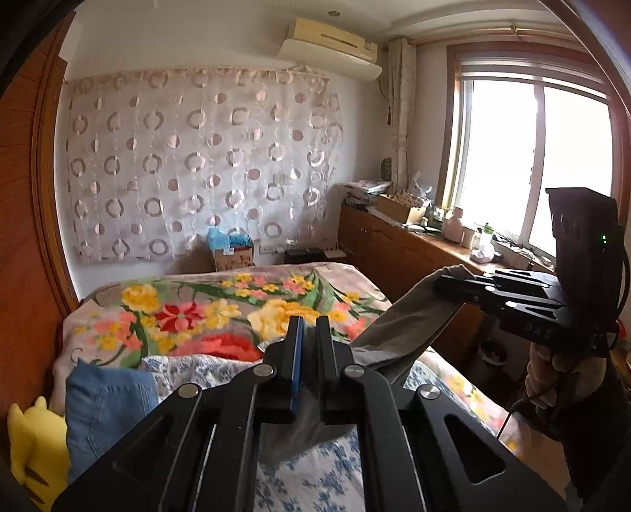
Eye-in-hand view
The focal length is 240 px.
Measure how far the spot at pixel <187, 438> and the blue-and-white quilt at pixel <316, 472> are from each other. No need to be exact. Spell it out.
thirty-one centimetres
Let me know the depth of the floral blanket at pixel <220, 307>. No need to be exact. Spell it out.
ninety-four centimetres
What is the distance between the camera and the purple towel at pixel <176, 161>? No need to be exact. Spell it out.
no purple towel in this image
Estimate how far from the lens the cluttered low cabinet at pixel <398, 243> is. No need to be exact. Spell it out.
one hundred sixty-one centimetres
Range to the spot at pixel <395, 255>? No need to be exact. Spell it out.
one hundred sixty-five centimetres
